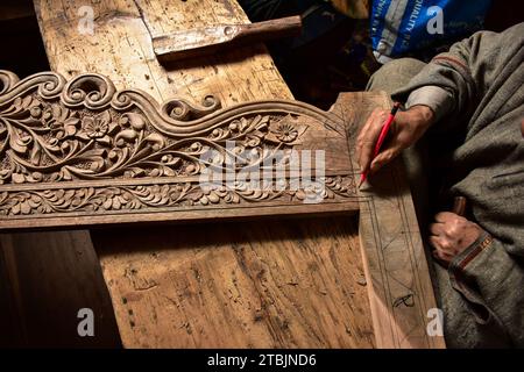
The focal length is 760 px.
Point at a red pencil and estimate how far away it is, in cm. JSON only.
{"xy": [381, 138], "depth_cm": 111.7}
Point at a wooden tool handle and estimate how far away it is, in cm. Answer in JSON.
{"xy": [270, 29], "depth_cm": 129.6}
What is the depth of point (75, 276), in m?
1.657
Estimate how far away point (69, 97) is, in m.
1.180
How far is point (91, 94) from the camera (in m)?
1.187
